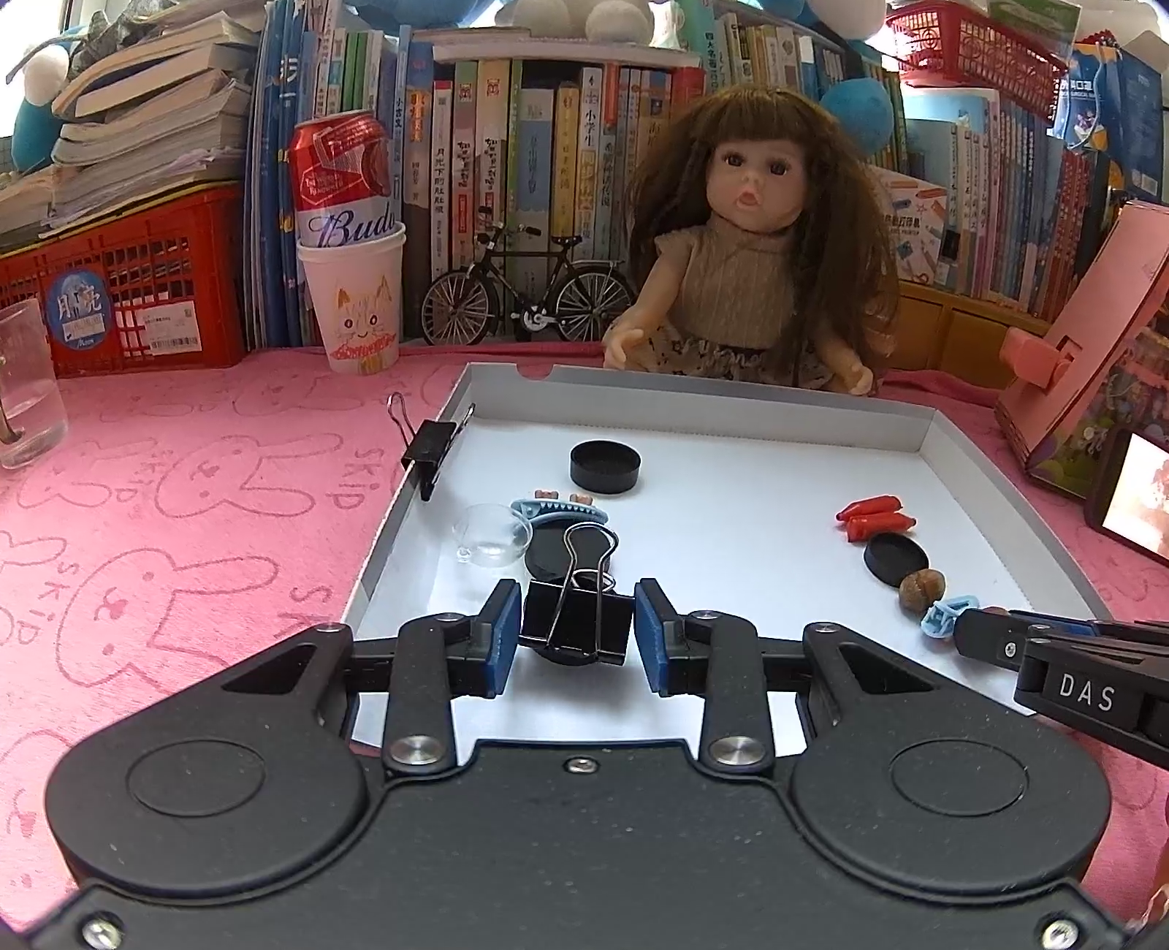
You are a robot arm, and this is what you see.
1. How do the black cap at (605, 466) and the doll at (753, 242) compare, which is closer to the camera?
black cap
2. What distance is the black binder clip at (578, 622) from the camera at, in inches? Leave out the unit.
6.1
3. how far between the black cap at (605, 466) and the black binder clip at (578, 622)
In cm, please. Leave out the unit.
11.3
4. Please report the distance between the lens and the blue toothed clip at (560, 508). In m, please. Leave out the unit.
0.219
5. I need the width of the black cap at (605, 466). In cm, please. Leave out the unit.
3.2
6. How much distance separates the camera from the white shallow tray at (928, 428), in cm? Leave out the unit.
30.6
